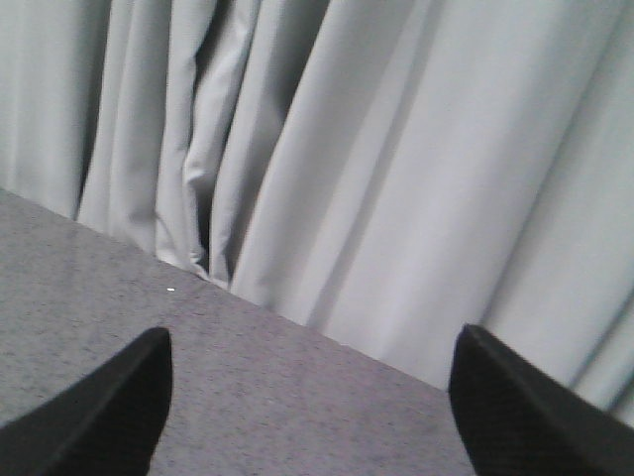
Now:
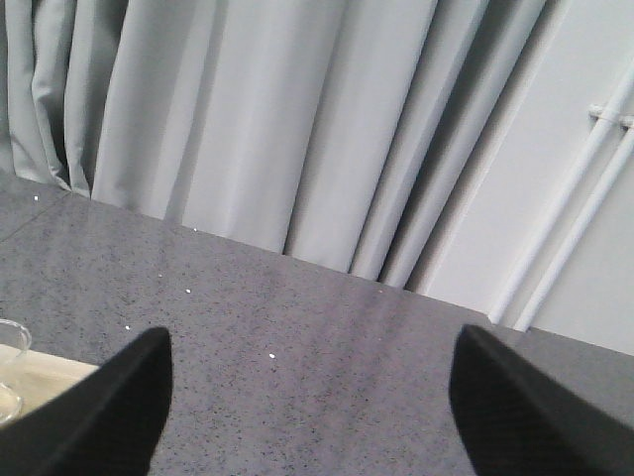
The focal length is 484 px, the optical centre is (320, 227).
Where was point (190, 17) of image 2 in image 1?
[372, 92]
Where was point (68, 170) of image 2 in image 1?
[209, 259]
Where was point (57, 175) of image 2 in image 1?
[197, 262]
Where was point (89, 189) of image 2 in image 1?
[229, 282]
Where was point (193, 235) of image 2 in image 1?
[340, 356]
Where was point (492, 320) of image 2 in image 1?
out of view
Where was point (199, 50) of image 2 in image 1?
[377, 131]
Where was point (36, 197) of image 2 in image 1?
[171, 290]
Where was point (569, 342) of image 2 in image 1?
out of view
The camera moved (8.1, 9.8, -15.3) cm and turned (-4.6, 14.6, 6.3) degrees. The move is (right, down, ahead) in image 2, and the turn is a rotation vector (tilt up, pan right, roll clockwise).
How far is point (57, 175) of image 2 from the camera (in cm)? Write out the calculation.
In image 1: (197, 262)
Lens distortion: small
With the camera's turn undone = (197, 262) rotated by (4.6, -14.6, -6.3) degrees = (57, 246)
Shift in y = 246 - 175 = 71 px
Pixels from centre = 246 - 227 = 19 px
Depth = (focal length * move down - pixels from centre * move ahead) / shift = (484 * 9.8 - 19 * (-15.3)) / 71 = (4743.2 - (-290.7)) / 71 = 5033.9 / 71 = 70.9 cm
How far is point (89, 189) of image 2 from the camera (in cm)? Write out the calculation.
In image 1: (229, 282)
Lens distortion: small
With the camera's turn undone = (229, 282) rotated by (4.6, -14.6, -6.3) degrees = (98, 263)
Shift in y = 263 - 189 = 74 px
Pixels from centre = 263 - 227 = 36 px
Depth = (focal length * move down - pixels from centre * move ahead) / shift = (484 * 9.8 - 36 * (-15.3)) / 74 = (4743.2 - (-550.8)) / 74 = 5294 / 74 = 71.5 cm
